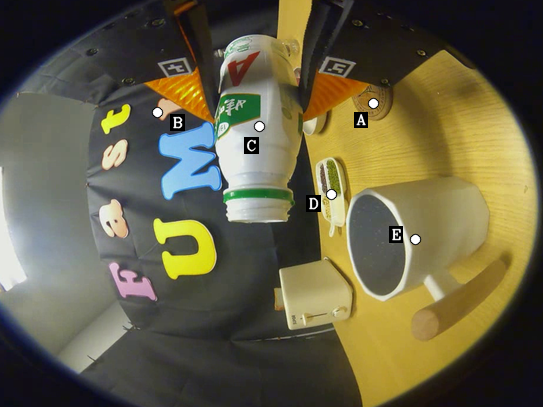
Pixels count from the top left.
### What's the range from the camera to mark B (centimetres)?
About 73.2 cm.

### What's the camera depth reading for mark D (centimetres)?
About 40.8 cm.

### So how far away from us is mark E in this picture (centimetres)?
About 6.5 cm.

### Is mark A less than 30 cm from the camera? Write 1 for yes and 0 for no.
1

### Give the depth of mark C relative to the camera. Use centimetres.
About 9.4 cm.

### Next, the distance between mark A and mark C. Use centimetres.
About 18.0 cm.

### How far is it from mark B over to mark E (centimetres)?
About 105.4 cm.

